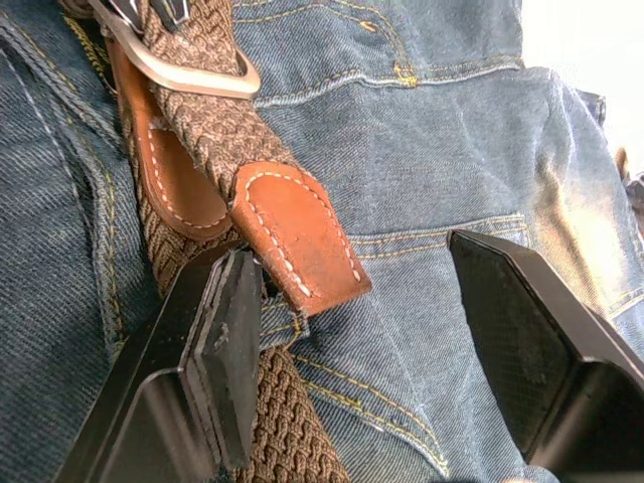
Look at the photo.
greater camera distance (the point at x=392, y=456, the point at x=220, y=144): the point at x=392, y=456
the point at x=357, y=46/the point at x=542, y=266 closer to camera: the point at x=542, y=266
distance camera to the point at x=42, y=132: 4 inches
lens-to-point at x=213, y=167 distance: 4 inches
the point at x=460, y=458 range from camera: 7 inches
